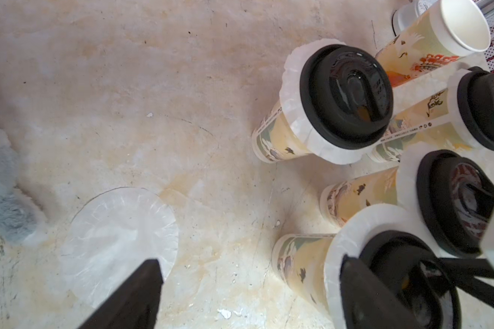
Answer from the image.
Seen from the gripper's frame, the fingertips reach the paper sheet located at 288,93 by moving 3.3 cm right, 1.6 cm up and 14.1 cm forward.
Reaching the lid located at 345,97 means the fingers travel 7.6 cm right, 1.8 cm up and 12.7 cm forward.
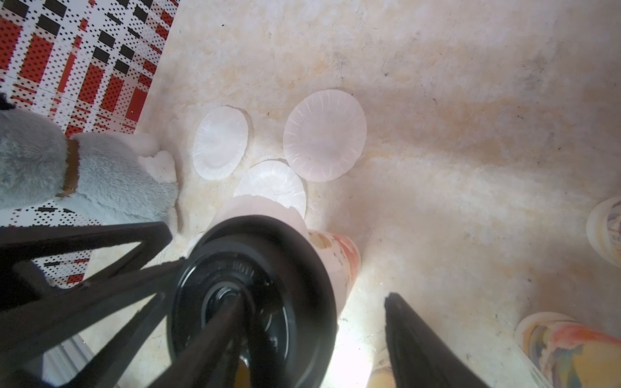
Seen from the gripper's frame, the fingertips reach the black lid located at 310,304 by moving 0.1 cm left, 0.9 cm up and 0.2 cm back.
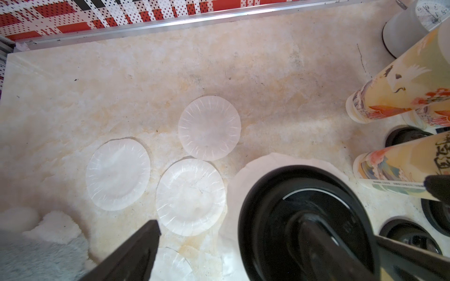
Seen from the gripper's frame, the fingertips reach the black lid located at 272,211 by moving 2.8 cm right, 0.6 cm up and 0.6 cm forward.
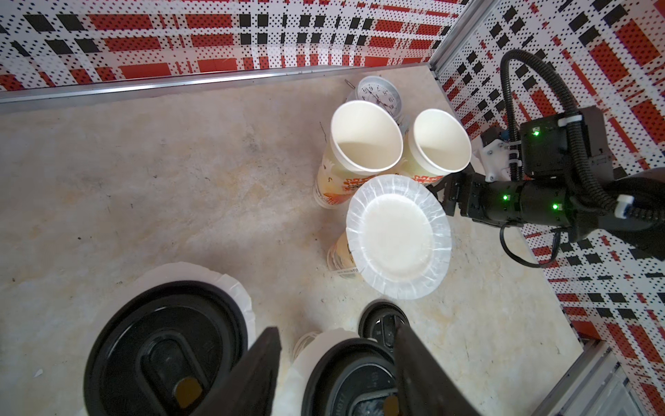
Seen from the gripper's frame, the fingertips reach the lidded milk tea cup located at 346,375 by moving 0.8 cm right, 9.0 cm down and 3.6 cm forward.
